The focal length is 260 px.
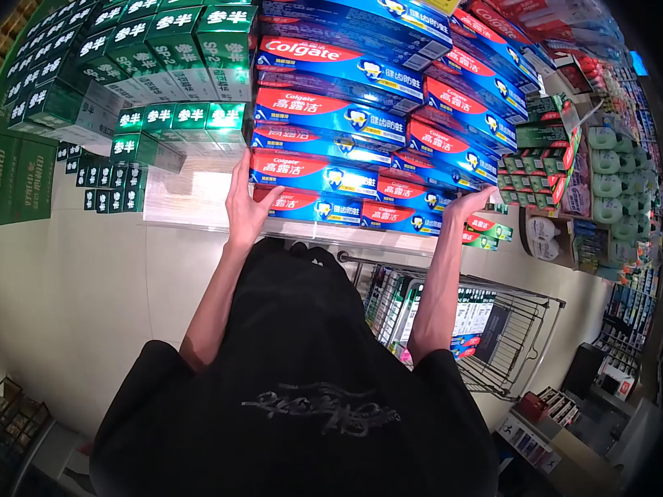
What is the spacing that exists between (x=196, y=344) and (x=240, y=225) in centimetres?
20.5

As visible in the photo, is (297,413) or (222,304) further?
(222,304)

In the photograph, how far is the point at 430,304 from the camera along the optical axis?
419mm

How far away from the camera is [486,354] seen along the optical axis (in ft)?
3.35

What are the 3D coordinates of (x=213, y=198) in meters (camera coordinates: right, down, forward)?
(-0.264, -0.116, 0.526)

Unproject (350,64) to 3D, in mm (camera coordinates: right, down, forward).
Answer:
(30, -249, 277)

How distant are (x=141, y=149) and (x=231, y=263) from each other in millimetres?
242

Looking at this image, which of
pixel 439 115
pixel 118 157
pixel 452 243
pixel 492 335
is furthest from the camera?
pixel 492 335

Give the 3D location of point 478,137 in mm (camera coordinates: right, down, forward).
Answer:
(286, -214, 398)

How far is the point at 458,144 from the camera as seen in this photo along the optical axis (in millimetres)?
412

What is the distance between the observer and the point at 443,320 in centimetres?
39.7

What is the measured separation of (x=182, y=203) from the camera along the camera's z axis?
0.50m

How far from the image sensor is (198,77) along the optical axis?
24.2 centimetres

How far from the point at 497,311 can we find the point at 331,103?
119.1 centimetres

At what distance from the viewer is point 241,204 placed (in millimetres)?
377

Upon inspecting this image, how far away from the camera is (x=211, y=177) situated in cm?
52.2

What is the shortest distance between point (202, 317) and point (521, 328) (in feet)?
4.07

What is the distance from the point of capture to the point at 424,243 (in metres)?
0.68

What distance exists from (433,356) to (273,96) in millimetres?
445

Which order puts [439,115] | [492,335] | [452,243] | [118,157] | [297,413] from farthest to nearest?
[492,335] → [452,243] → [439,115] → [118,157] → [297,413]

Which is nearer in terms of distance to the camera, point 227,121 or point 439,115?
point 227,121

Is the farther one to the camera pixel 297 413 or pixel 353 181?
pixel 353 181

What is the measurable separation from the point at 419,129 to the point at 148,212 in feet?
1.96
